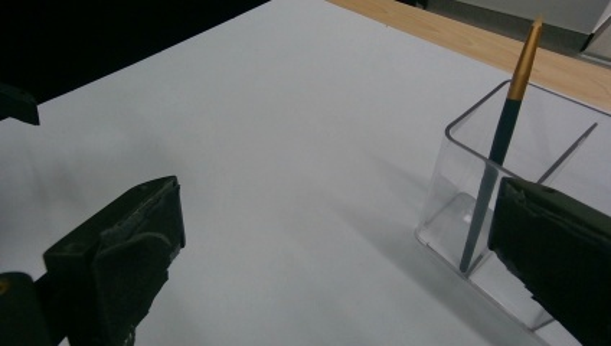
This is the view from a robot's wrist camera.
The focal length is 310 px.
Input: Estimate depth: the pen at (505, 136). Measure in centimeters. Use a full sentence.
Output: The pen at (505, 136) appears at a camera distance of 16.4 centimetres.
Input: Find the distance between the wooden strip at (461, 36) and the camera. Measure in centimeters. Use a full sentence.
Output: In camera coordinates, the wooden strip at (461, 36) has a depth of 41.1 centimetres.
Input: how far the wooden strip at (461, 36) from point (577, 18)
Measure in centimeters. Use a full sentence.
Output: The straight-line distance between the wooden strip at (461, 36) and point (577, 18) is 134.8 centimetres.
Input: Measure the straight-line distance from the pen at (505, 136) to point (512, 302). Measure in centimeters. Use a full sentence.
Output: The pen at (505, 136) and point (512, 302) sit about 10.2 centimetres from each other.
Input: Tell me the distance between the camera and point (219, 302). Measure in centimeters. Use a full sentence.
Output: The range from the camera to point (219, 302) is 21.2 centimetres.
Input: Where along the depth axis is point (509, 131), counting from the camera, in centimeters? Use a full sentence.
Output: The camera's distance to point (509, 131) comes out to 16.3 centimetres.
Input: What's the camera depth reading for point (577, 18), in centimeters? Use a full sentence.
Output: Looking through the camera, point (577, 18) is about 128.7 centimetres away.
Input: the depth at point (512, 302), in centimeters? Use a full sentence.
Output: Point (512, 302) sits 18.7 centimetres from the camera.
